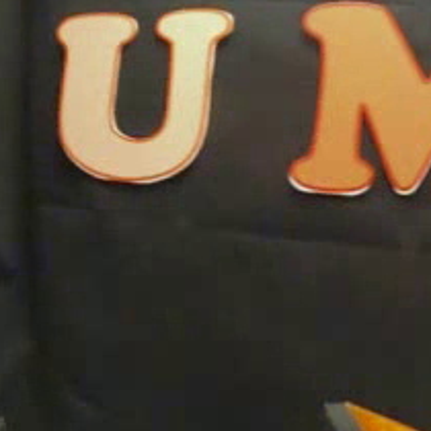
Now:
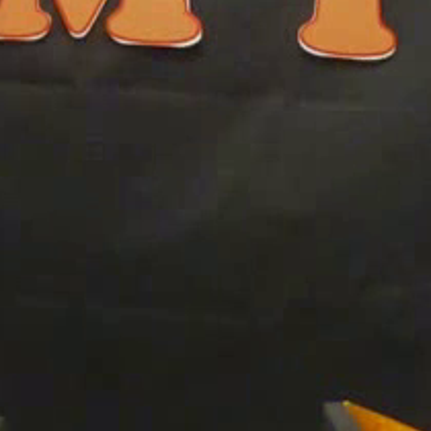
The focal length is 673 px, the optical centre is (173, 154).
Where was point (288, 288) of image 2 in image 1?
out of view
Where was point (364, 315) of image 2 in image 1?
out of view
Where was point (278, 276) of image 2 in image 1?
out of view
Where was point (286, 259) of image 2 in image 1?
out of view
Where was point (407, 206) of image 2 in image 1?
out of view
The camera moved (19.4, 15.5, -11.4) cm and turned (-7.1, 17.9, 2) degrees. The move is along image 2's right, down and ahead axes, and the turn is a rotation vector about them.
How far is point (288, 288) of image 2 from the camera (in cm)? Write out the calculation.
Same point in image 1: out of view, so can't triangulate
Depth by eye ≈ 110.0 cm
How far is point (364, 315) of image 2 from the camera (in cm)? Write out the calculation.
Same point in image 1: out of view, so can't triangulate
Depth by eye ≈ 108.6 cm
